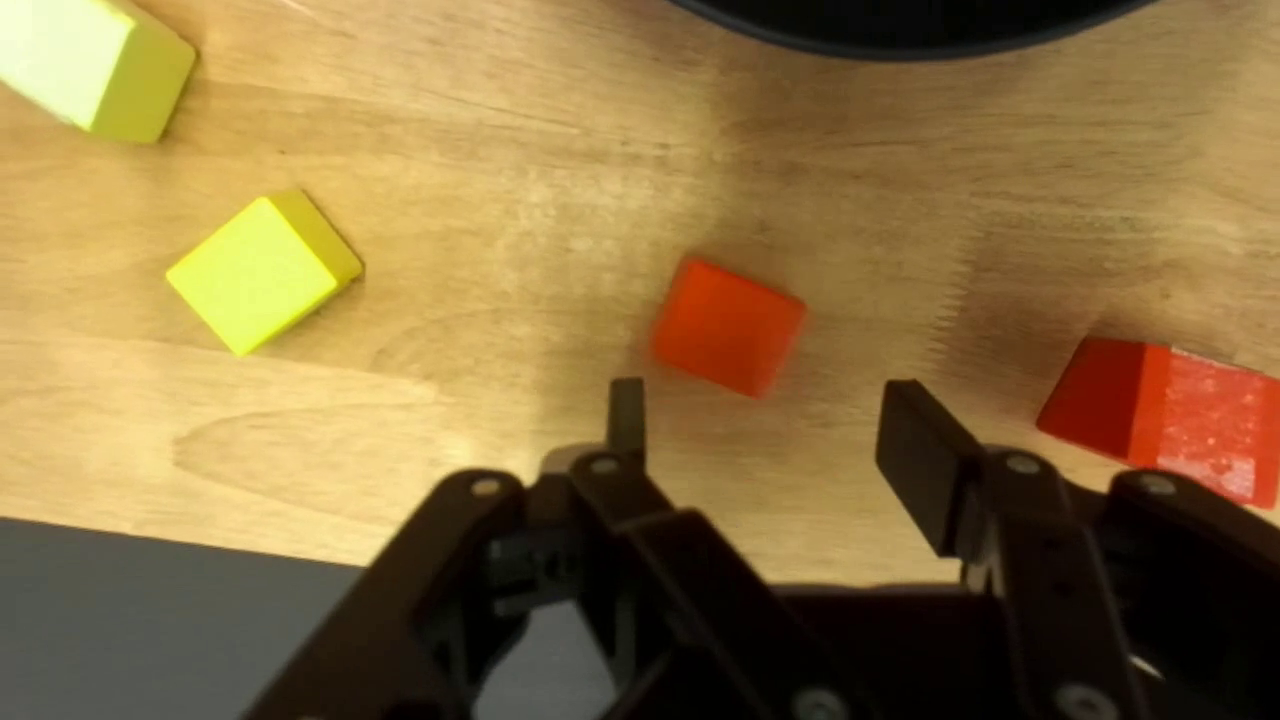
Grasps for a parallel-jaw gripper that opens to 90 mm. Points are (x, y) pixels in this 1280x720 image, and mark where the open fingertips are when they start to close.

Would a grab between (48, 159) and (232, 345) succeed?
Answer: No

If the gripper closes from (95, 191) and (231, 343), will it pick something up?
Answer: No

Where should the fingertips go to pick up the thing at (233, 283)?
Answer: [[215, 188], [345, 340]]

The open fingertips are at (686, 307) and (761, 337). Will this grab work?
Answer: No

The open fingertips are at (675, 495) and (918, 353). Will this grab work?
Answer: No

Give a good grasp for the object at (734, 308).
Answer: [[627, 281], [818, 361]]

